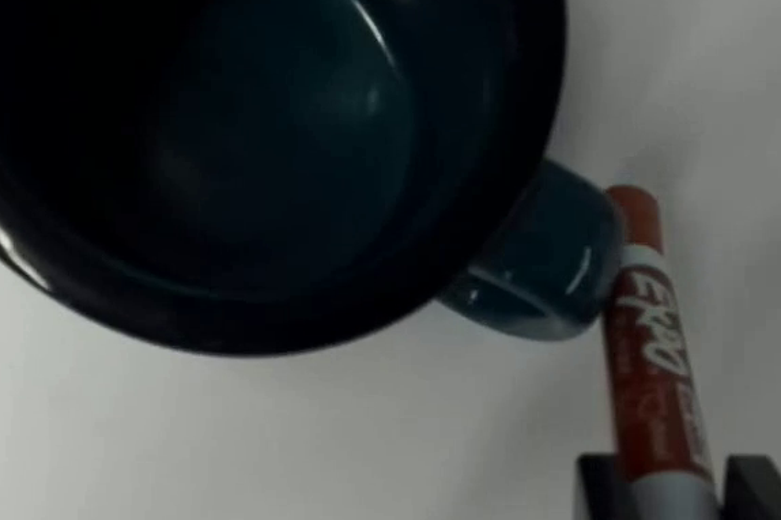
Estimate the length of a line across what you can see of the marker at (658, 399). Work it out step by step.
Real size ≈ 1.6 cm
Edge pixels: (611, 409), (696, 392)
Size in the image = √((696 − 611)² + (409 − 392)²) = 87 px
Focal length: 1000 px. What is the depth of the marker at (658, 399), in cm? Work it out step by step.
Depth = focal length × real size / size in the image = 1000 × 1.6 / 87 = 18.4 cm
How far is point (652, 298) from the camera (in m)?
0.211
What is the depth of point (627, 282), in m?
0.214
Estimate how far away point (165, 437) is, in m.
0.247
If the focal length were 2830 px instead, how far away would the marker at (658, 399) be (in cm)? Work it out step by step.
Depth = focal length × real size / size in the image = 2830 × 1.6 / 87 = 52.0 cm
